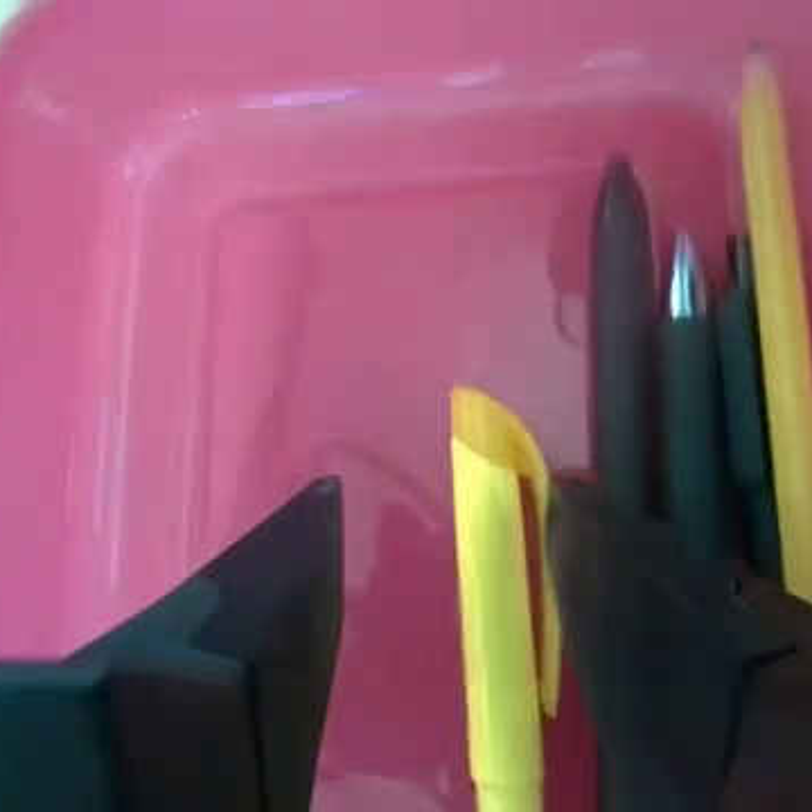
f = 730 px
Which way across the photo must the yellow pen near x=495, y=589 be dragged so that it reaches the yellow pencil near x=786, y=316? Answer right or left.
right
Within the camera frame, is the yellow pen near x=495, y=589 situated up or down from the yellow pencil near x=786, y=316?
down
